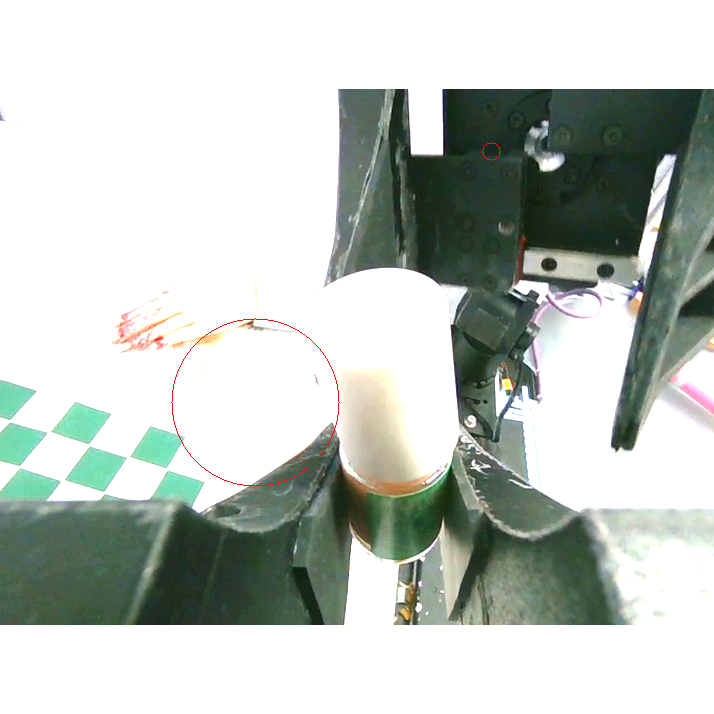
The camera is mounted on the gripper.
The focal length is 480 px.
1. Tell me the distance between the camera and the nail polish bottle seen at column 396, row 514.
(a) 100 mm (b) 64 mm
a
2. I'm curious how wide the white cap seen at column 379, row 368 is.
21 mm.
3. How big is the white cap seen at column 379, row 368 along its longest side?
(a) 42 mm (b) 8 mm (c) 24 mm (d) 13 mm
a
